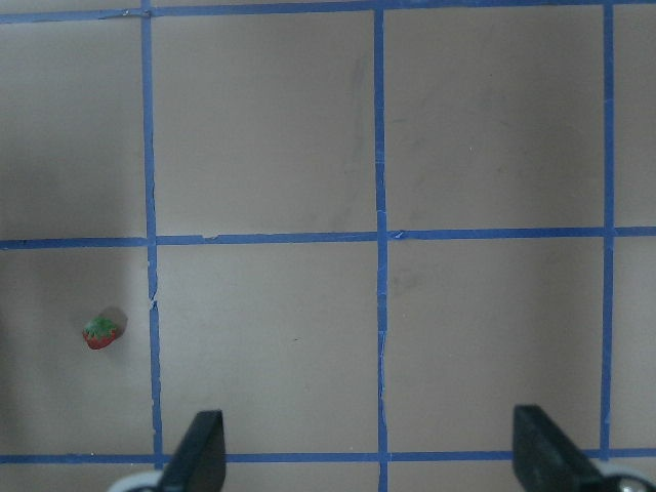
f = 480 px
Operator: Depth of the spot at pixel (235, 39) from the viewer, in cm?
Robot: 49.4 cm
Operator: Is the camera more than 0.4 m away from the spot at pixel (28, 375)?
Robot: yep
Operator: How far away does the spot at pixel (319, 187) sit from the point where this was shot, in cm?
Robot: 50.0 cm
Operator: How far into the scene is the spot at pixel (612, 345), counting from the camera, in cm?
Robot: 50.3 cm
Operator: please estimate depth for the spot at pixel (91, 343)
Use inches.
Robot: 19.1 in
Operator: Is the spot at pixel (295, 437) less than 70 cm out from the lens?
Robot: yep
